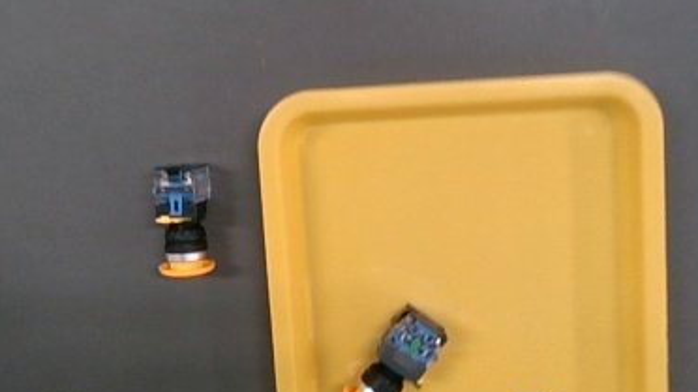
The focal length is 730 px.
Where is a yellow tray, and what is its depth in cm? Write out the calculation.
Pixel: (554, 203)
Edge pixels: (270, 333), (667, 308)
Size in the image = sqrt((667 - 270)^2 + (333 - 308)^2) = 398 px
True size ≈ 26.8 cm
Depth = focal length * true size / size in the image = 730 * 26.8 / 398 = 49.2 cm
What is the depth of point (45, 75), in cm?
52.2
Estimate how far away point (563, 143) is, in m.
0.501
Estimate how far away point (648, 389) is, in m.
0.492
